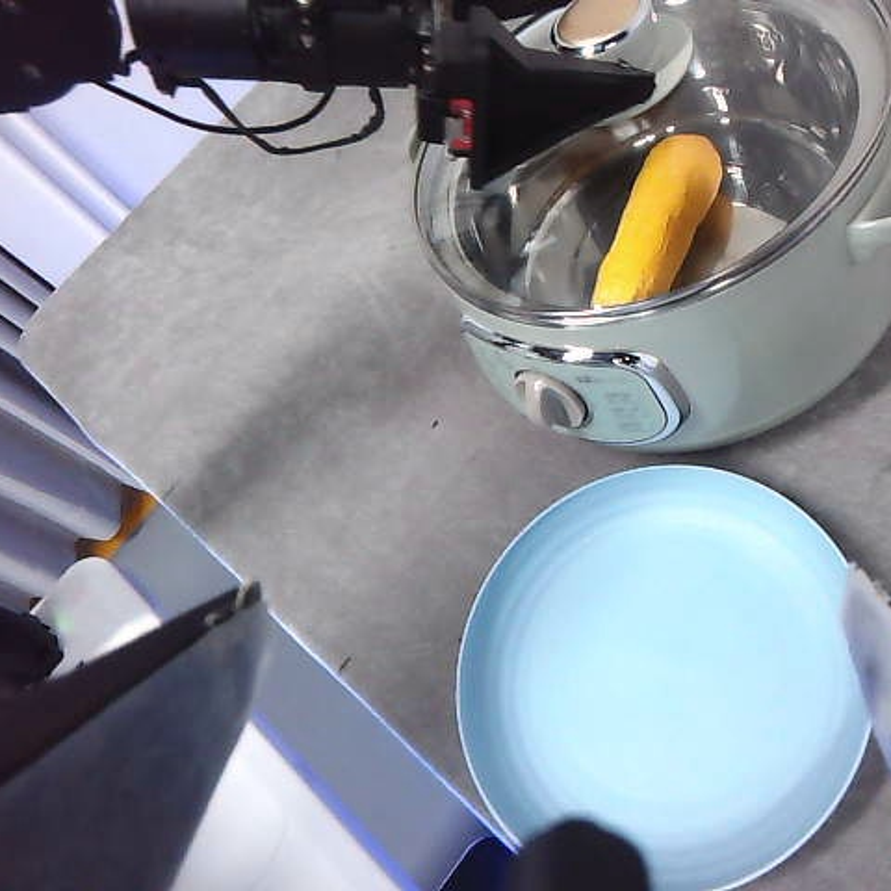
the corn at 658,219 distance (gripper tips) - 34 centimeters.
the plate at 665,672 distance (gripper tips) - 29 centimeters.
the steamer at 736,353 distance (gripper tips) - 26 centimeters.
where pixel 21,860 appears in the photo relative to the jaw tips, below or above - Below.
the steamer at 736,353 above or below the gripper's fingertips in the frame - Above.
